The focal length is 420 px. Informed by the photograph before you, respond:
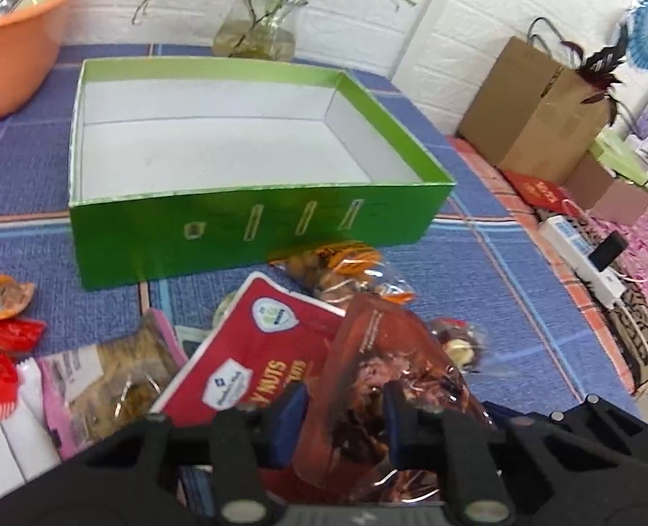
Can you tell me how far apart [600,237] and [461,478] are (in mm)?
895

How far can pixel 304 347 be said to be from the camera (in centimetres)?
21.6

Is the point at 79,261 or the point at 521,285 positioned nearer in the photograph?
the point at 79,261

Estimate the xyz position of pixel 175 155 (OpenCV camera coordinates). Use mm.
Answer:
(-134, -97, 347)

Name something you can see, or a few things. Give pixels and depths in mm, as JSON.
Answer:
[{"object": "flower vase", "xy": [255, 31], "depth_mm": 462}, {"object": "white-pink packet", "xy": [38, 421], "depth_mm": 153}, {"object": "empty green box", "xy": [244, 153], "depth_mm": 378}]

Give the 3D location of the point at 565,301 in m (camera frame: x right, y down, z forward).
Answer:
(0.257, 0.038, 0.388)

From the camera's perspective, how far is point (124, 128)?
13.85 inches

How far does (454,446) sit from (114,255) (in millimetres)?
210

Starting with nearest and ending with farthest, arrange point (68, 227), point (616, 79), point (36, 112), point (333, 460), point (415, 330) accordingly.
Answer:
point (333, 460) < point (415, 330) < point (68, 227) < point (36, 112) < point (616, 79)

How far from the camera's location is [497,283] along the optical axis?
0.366m

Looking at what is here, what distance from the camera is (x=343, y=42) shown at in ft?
2.060

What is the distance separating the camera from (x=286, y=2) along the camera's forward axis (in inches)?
17.37

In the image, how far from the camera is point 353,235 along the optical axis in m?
0.313

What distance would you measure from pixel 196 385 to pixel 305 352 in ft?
0.203

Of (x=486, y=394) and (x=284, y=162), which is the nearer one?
(x=486, y=394)

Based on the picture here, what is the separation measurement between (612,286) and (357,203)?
21.42 inches

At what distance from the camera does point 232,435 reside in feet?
0.279

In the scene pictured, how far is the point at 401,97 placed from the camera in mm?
632
